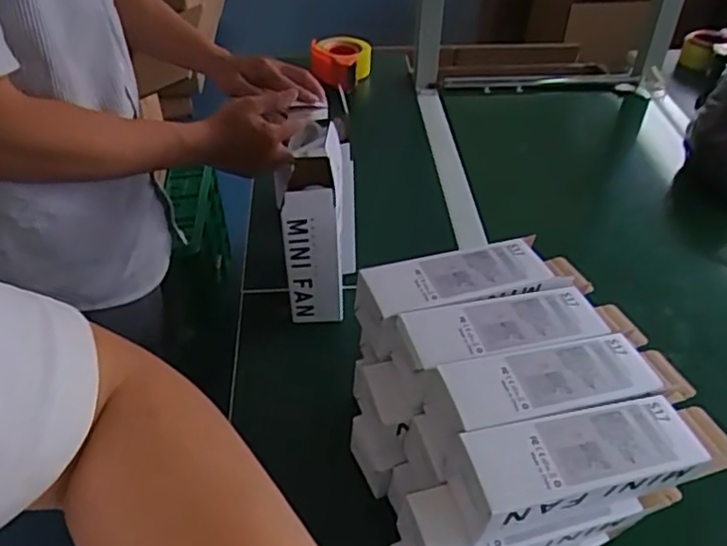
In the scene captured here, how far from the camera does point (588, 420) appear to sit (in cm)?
48.4

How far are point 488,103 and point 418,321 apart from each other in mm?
854

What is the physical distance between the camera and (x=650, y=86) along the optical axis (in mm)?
1255

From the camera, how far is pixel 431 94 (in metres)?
1.287

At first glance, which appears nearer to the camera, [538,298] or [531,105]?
[538,298]

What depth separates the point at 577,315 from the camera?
573 millimetres

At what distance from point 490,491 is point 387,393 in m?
0.155

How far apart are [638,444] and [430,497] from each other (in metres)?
0.159

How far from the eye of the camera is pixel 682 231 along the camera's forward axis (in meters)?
1.160

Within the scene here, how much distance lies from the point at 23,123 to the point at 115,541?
0.479 meters

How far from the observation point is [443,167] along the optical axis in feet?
4.031

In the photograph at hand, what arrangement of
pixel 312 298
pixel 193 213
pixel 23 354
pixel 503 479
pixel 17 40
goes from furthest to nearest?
pixel 193 213, pixel 312 298, pixel 17 40, pixel 503 479, pixel 23 354

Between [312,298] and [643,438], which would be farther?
[312,298]

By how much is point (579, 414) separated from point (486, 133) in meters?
0.949

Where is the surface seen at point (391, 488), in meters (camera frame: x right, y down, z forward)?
(0.026, 0.200, 0.602)

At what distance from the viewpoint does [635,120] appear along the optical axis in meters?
1.264

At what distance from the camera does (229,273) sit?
194.1 centimetres

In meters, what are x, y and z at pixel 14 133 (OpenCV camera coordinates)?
(-0.329, -0.131, 0.612)

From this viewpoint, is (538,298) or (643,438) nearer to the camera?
(643,438)

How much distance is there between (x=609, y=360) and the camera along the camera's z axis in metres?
0.538

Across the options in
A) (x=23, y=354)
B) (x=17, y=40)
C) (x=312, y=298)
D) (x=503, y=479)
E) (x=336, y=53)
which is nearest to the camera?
(x=23, y=354)

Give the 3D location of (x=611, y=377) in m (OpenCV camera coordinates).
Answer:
(0.199, 0.084, 0.520)

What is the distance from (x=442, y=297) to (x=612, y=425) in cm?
17.8
